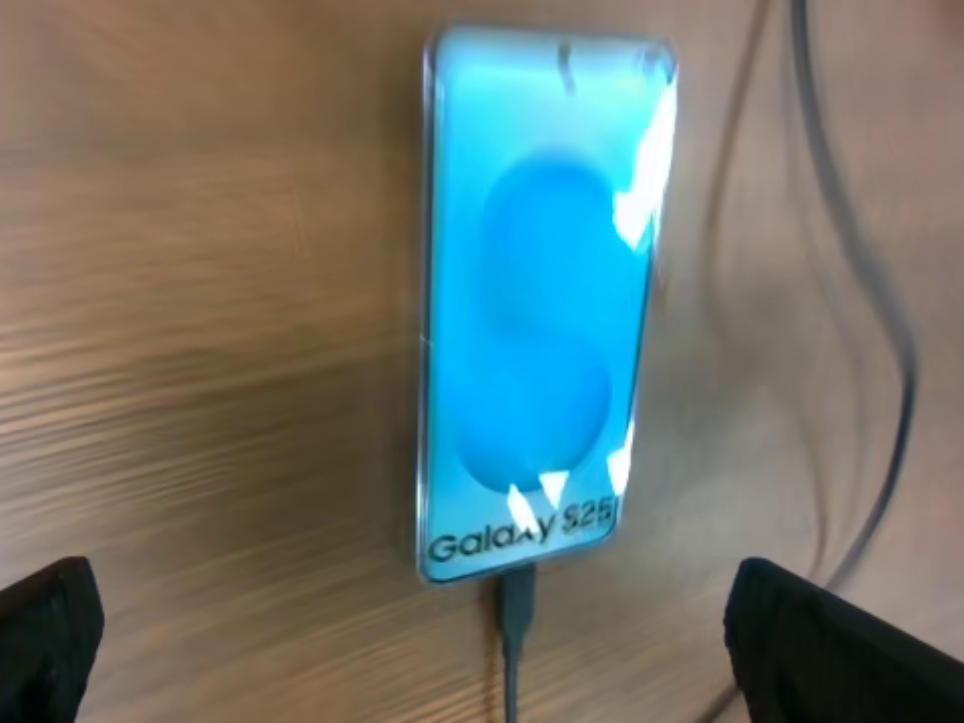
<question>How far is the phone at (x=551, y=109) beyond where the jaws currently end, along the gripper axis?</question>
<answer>96 millimetres</answer>
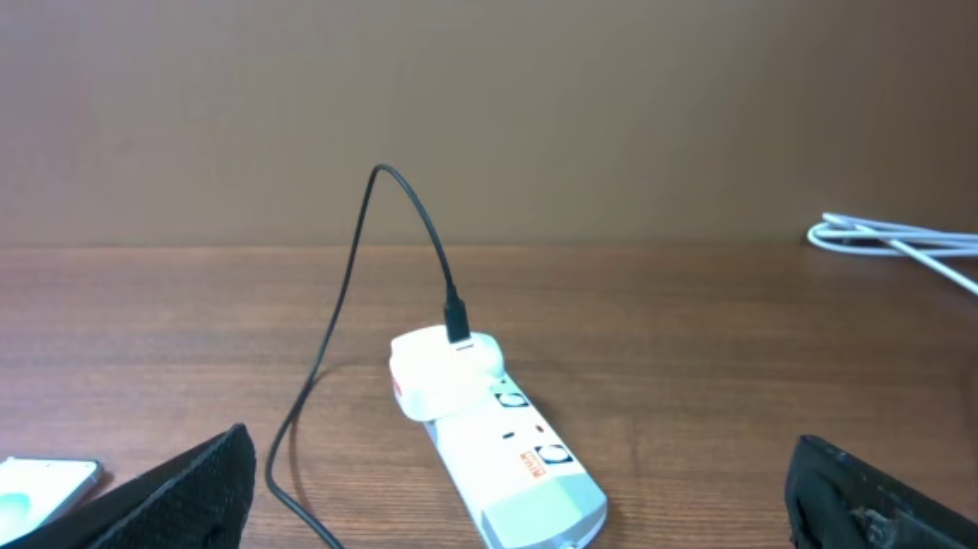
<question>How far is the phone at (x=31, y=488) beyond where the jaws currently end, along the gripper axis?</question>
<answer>161 millimetres</answer>
